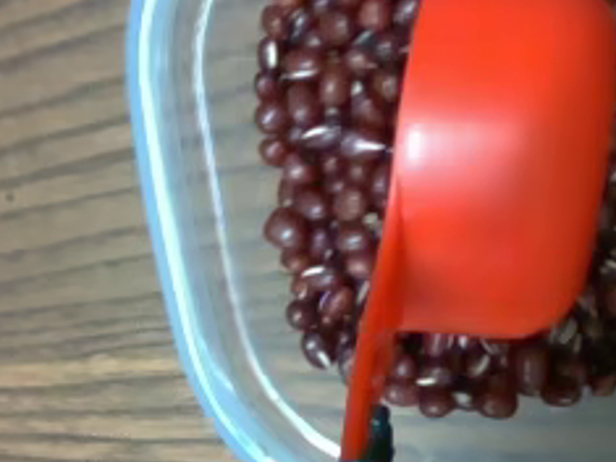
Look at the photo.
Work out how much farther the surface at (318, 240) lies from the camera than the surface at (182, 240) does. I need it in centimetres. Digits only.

2.9

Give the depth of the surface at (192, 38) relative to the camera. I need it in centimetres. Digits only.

13.7

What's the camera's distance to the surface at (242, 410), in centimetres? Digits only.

13.9

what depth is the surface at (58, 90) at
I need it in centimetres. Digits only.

22.7

